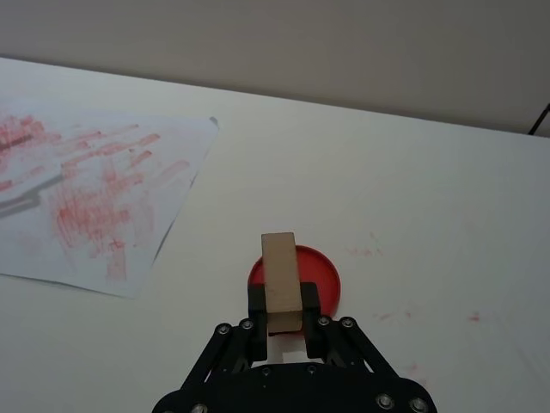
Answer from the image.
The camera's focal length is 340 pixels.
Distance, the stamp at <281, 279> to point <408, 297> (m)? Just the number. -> 0.116
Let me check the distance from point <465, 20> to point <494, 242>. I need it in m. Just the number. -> 0.182
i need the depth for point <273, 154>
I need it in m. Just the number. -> 0.326
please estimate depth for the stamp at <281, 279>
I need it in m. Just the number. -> 0.170
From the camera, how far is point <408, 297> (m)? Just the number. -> 0.237
